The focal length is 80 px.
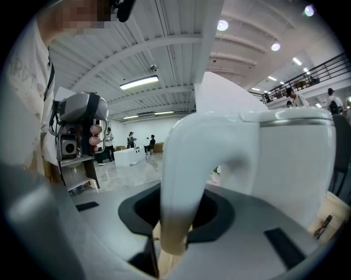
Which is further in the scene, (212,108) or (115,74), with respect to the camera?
(212,108)

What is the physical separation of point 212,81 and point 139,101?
3.370 metres

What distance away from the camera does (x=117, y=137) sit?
205.49 inches

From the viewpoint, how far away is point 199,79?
7.012 feet

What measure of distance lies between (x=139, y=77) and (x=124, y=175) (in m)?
3.058

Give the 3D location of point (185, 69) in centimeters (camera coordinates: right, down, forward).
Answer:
(24.2, -201.6, 193.9)

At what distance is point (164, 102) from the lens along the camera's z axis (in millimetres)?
4197

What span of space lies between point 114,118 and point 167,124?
4002 mm

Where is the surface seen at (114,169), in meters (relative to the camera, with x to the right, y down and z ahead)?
(-2.450, 1.133, 2.652)

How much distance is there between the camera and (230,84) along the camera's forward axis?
271.9 centimetres

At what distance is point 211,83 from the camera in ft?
8.606

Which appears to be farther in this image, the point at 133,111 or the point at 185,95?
the point at 133,111

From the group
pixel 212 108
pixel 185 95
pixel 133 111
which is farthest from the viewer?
pixel 133 111

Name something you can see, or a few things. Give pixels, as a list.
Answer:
- curved handle (180, 175)

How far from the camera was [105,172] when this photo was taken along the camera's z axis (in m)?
2.289

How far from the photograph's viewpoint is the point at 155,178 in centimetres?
207.6

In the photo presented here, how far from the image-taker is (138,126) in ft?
17.755

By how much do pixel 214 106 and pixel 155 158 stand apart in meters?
3.594
